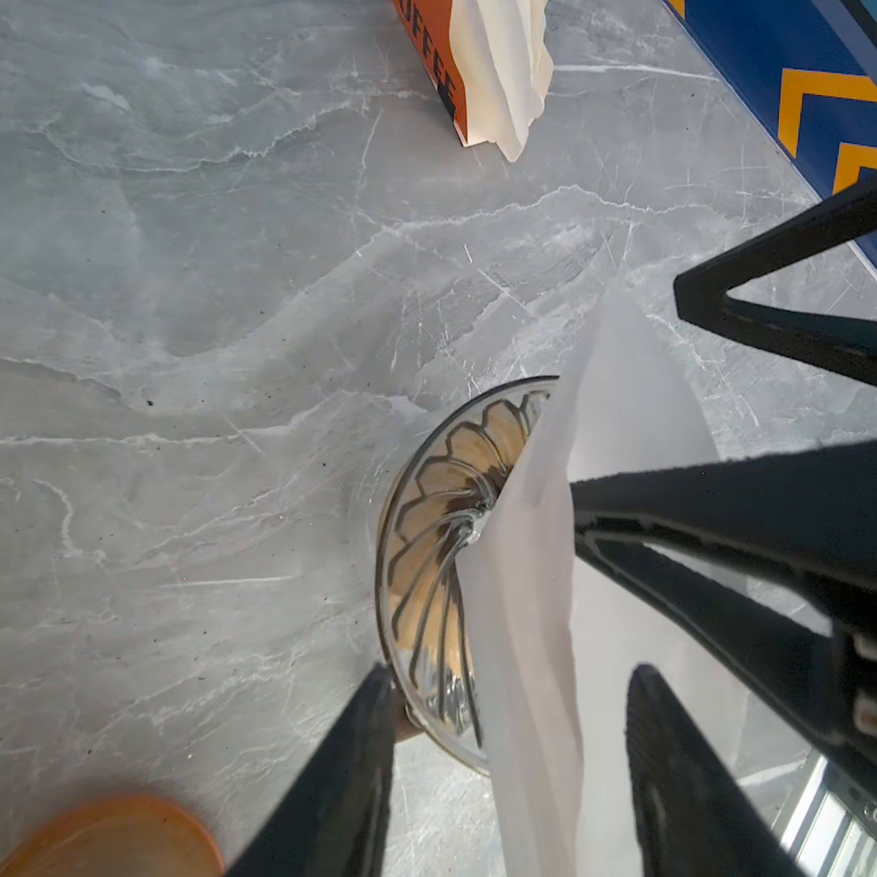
1. how far is the orange box located at (423, 44) off the gripper line vertically in the hand cam
Answer in meters. Reply in plain English.
In tool coordinates, the vertical delta from the gripper's pointing axis to the orange box located at (423, 44) is 0.119 metres up.
2. What lateral correction lines the TCP up with the orange box located at (423, 44) in meters? Reply in plain English.
Seen from the wrist camera, the orange box located at (423, 44) is offset from the fingertips by 0.055 metres left.
3. How far forward must the end effector still travel before its fingertips draw level with the orange box located at (423, 44) in meters? Reply in plain English.
Projected onto the approach axis, the distance from the fingertips to the orange box located at (423, 44) comes to 0.355 metres.
